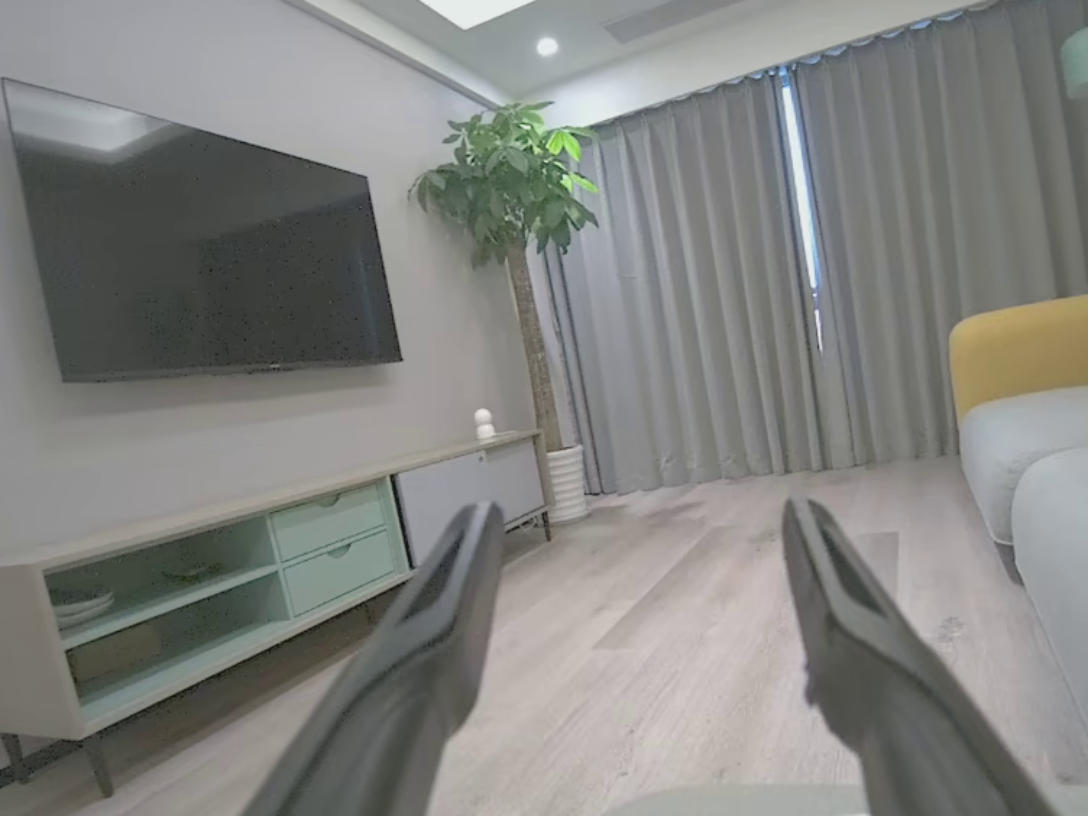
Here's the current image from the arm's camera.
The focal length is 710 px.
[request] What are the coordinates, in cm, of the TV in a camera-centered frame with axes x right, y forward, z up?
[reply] -125.0, 201.6, 67.0
